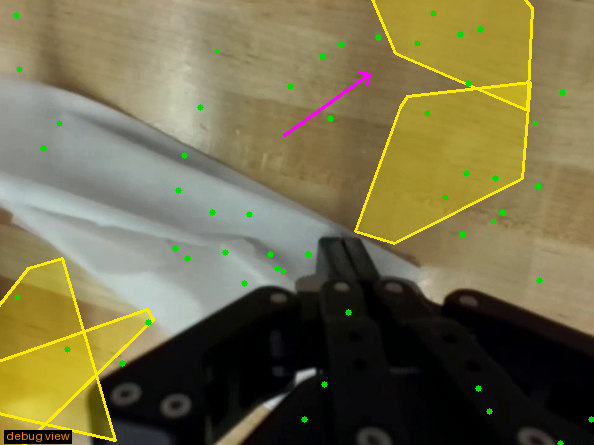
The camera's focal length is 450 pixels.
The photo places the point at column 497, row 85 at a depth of 155 millimeters.
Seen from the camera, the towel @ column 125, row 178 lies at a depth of 180 millimeters.
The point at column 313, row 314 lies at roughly 124 millimeters from the camera.
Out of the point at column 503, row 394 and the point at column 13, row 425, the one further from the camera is the point at column 13, row 425.
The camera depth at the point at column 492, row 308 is 122 millimeters.
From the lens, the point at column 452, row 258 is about 173 millimeters away.
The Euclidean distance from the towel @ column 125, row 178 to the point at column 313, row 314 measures 103 millimeters.
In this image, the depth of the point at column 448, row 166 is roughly 164 millimeters.
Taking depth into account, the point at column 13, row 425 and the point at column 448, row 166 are 248 millimeters apart.
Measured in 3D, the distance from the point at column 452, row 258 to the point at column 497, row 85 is 62 millimeters.
